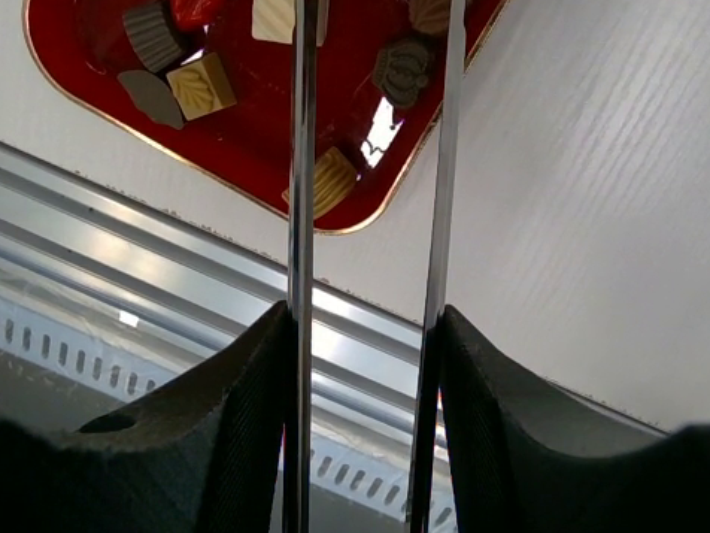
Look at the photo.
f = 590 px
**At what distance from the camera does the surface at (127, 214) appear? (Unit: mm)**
294 mm, roughly.

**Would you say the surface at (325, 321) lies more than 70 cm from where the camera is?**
No

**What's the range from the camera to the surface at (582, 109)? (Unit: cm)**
Around 22.8 cm.

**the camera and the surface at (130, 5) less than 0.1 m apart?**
No

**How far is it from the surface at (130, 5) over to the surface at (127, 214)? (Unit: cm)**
Around 10.0 cm, point to point.

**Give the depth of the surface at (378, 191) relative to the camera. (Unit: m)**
Roughly 0.245 m from the viewpoint.

